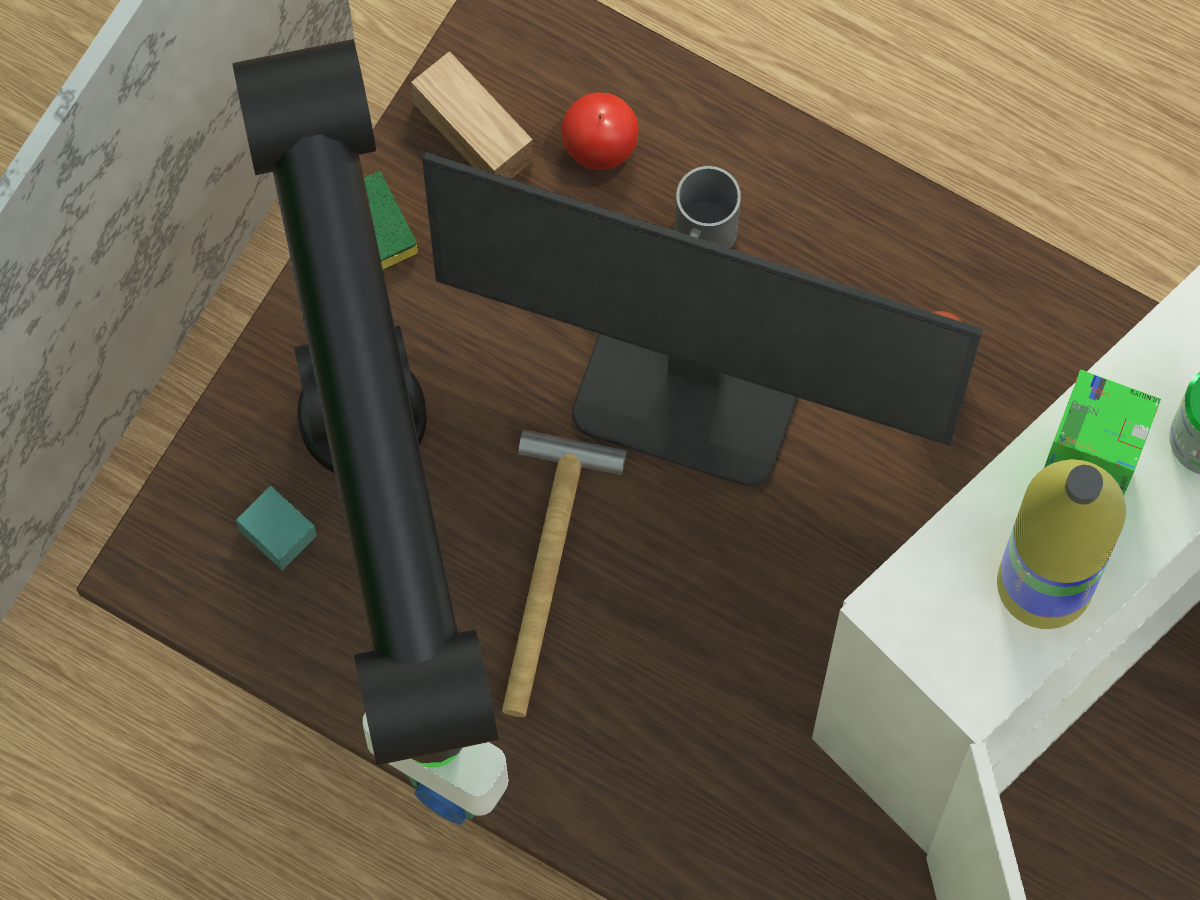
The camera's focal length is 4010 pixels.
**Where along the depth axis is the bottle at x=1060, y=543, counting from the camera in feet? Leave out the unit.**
11.1

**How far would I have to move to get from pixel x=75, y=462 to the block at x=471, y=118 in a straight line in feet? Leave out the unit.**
2.6

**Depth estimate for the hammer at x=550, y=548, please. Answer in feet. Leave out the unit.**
13.6

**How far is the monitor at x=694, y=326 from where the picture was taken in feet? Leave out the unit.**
13.2

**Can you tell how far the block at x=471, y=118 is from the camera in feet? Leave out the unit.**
14.0

